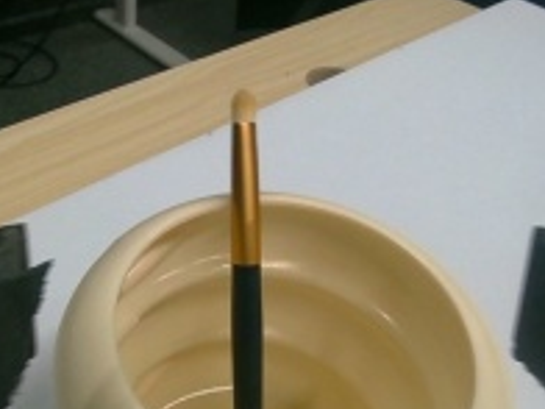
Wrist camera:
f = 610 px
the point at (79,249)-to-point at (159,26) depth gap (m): 1.686
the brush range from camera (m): 0.156
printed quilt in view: false
